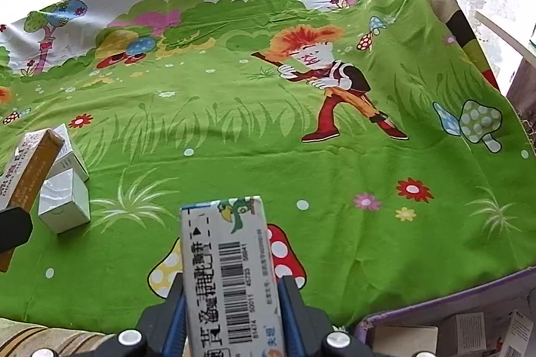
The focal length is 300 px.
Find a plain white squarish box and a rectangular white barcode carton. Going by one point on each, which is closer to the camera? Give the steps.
Plain white squarish box: pixel (64, 206), depth ≈ 22.8 cm
Rectangular white barcode carton: pixel (232, 310), depth ≈ 9.8 cm
Compare the depths: 9.8 < 22.8
Closer to the camera: rectangular white barcode carton
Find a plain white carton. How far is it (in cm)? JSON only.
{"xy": [70, 158], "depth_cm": 25.8}
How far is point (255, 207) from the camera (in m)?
0.114
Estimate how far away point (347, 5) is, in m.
0.400
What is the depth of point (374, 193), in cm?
23.9
